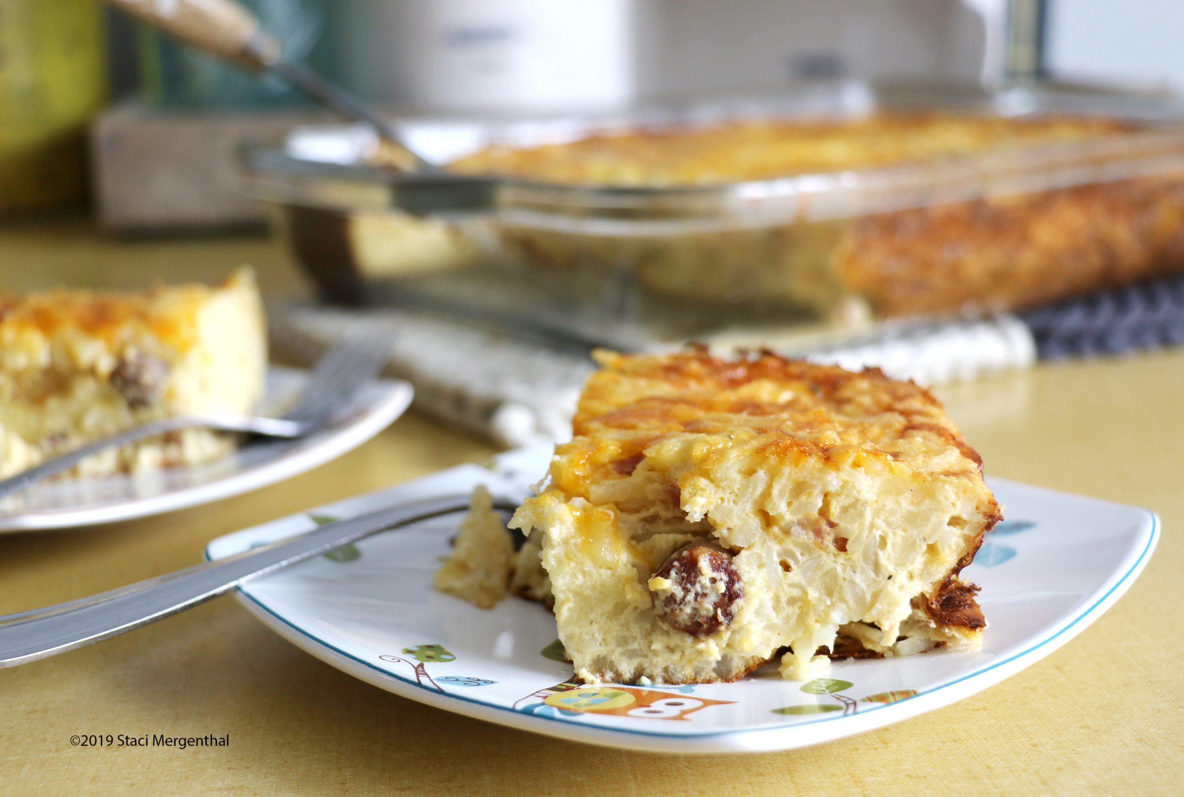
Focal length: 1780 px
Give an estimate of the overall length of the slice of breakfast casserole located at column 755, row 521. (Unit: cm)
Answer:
8.6 centimetres.
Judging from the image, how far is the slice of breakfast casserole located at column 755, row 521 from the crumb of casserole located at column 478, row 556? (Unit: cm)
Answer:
6.0 centimetres.
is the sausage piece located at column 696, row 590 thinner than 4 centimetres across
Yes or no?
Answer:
Yes.
